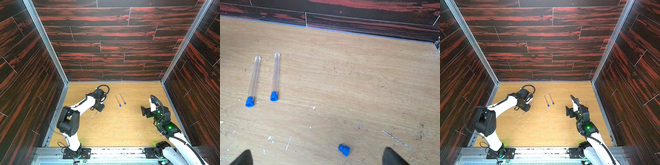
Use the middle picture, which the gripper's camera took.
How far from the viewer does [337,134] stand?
29.8 cm

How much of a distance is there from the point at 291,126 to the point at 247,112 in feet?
0.36

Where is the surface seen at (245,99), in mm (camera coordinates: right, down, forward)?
(-210, 39, 324)

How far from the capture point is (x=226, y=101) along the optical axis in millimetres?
317

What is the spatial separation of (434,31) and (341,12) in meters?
0.32

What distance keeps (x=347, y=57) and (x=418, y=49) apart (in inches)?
9.35

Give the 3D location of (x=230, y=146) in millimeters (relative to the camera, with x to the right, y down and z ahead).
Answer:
(-200, 120, 261)

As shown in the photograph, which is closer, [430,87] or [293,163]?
[293,163]

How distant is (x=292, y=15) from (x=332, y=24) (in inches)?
6.37

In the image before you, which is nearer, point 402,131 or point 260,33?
point 402,131

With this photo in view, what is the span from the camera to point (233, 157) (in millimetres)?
252

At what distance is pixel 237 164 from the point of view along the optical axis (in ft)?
0.25

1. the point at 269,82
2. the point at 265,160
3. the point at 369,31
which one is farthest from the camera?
the point at 369,31

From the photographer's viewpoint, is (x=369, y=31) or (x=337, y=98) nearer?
(x=337, y=98)

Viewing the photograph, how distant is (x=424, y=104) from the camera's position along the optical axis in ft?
1.20

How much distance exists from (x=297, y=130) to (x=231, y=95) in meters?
0.19

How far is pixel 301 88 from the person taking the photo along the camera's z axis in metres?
0.36

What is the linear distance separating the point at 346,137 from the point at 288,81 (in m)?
0.20

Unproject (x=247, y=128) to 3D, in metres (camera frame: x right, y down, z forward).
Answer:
(-0.178, 0.093, 0.285)

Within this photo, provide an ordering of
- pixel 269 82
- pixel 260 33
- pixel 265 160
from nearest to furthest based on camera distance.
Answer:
pixel 265 160 < pixel 269 82 < pixel 260 33

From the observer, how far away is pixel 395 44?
495 mm

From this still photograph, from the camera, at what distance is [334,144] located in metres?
0.28

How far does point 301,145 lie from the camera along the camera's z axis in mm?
277
